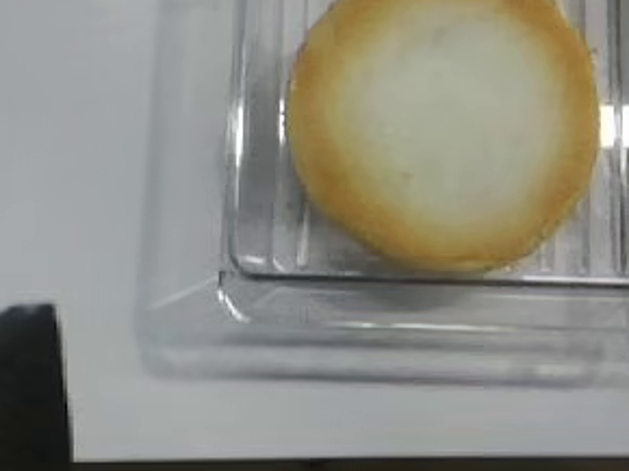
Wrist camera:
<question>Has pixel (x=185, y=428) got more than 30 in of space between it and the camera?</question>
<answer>Nope.</answer>
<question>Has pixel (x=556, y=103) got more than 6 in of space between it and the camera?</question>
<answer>Yep.</answer>
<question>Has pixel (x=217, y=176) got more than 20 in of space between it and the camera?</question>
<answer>Nope.</answer>
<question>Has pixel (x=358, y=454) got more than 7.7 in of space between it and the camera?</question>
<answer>Yep.</answer>
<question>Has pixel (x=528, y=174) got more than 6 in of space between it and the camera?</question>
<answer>Yep.</answer>
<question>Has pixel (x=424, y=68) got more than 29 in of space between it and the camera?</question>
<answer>Nope.</answer>
